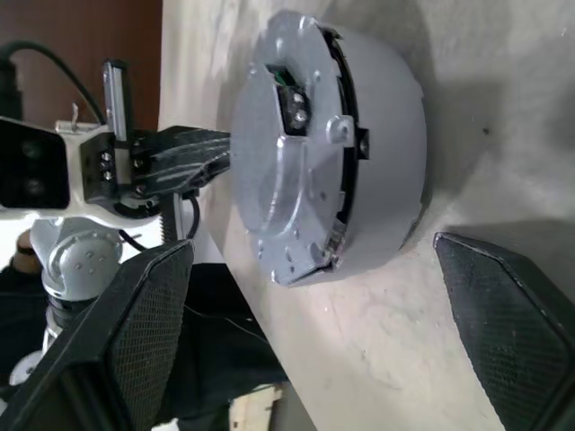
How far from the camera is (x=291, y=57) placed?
0.105 m

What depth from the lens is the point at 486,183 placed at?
0.289ft

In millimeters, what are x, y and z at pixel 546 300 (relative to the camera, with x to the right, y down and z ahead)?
(48, 15, 64)

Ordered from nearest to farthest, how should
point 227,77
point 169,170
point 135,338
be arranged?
point 135,338 < point 169,170 < point 227,77

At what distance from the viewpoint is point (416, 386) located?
11.6cm

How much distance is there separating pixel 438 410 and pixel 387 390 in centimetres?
2.4

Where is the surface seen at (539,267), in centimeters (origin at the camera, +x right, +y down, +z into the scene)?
(6.0, 1.2, 8.2)

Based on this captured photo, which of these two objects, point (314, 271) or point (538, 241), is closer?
point (538, 241)

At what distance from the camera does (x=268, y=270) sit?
0.447 ft

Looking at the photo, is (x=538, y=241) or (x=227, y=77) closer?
(x=538, y=241)

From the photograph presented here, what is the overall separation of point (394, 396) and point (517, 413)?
6.5cm

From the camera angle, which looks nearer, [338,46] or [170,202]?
[338,46]

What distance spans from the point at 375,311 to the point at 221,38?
23.7 cm

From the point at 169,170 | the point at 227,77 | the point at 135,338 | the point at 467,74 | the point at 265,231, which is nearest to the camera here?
the point at 135,338

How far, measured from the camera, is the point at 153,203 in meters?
0.196

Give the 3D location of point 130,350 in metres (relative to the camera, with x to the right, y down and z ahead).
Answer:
(-0.027, 0.024, 0.063)

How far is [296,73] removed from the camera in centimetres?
10.3

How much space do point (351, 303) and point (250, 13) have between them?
0.184 m

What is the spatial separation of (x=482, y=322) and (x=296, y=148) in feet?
0.199

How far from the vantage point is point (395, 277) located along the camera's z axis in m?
0.120

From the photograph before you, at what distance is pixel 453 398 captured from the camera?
0.338ft

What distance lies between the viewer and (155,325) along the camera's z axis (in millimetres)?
74

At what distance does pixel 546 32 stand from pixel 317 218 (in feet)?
0.212
